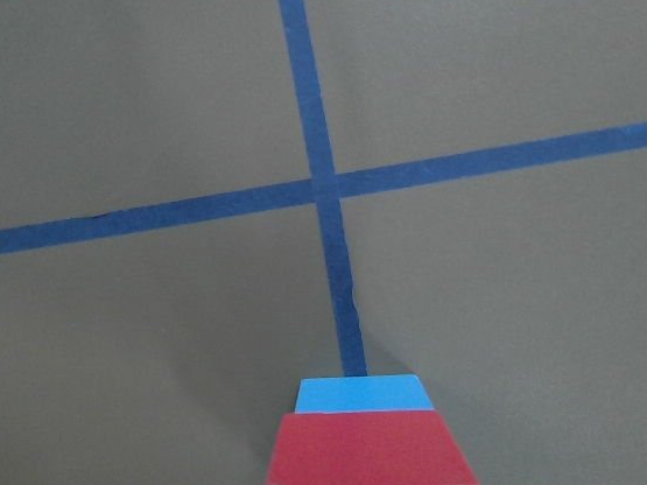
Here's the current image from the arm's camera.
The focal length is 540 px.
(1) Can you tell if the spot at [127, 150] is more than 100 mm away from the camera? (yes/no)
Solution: Yes
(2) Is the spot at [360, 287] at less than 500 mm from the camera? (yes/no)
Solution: Yes
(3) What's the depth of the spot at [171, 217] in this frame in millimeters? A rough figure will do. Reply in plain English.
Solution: 222 mm or so.
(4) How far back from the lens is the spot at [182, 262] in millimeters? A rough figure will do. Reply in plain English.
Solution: Roughly 223 mm from the viewpoint.
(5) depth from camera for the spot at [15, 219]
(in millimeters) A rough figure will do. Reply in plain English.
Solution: Depth: 224 mm.
